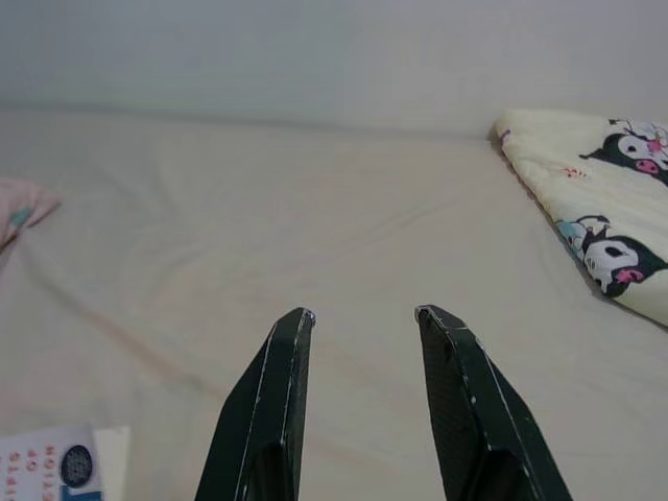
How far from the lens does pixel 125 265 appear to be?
1.960 feet

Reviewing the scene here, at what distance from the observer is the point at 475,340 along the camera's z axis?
87 mm

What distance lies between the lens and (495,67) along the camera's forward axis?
921 mm

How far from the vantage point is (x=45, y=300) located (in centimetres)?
54.0

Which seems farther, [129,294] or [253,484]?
[129,294]

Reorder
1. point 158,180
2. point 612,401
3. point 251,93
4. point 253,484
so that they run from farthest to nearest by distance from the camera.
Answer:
point 251,93
point 158,180
point 612,401
point 253,484

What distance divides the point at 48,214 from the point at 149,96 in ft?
1.200

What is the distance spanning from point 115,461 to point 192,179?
0.500 m

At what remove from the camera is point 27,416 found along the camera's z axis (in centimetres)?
43.1

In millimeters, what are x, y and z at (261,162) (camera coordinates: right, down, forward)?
(-145, -170, 833)

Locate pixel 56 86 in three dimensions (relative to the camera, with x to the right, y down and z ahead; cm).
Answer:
(-57.5, -33.8, 88.2)

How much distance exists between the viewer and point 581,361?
551mm

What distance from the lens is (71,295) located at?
54.9 centimetres

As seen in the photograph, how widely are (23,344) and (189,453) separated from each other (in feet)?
0.802

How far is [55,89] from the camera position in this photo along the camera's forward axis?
0.885 metres

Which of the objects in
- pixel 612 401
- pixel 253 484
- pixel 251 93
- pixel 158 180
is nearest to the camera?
pixel 253 484

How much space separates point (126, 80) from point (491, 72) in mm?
771

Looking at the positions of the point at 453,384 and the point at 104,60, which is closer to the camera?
the point at 453,384

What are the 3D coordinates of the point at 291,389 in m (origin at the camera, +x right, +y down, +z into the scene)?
(-0.008, 0.025, 0.076)

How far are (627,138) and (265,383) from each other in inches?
44.14

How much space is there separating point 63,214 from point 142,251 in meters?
0.160

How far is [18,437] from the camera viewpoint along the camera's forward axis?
0.390 metres

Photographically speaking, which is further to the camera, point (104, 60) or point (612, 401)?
point (104, 60)
